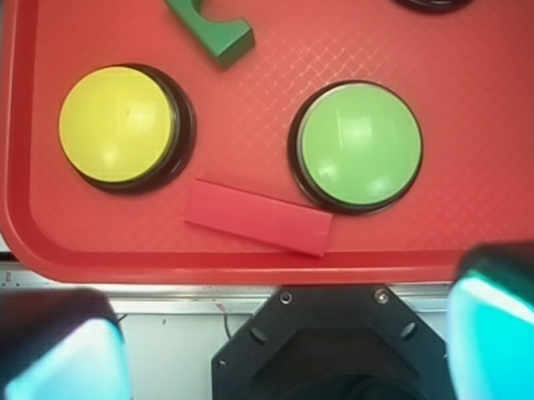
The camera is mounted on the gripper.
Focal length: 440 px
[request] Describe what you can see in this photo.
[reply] A red tray with a textured surface holds a yellow button, a green button, a flat red block and a curved green piece, with part of a dark round object at the top edge. Below the tray are a metal rail and a black bracket, and the gripper's fingers show at the lower left and right.
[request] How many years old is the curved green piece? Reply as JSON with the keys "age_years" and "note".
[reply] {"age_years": null, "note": "The photo does not show how old it is."}
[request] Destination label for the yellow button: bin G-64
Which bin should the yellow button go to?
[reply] The yellow button should go to bin G-64.
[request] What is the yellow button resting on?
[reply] A red tray.
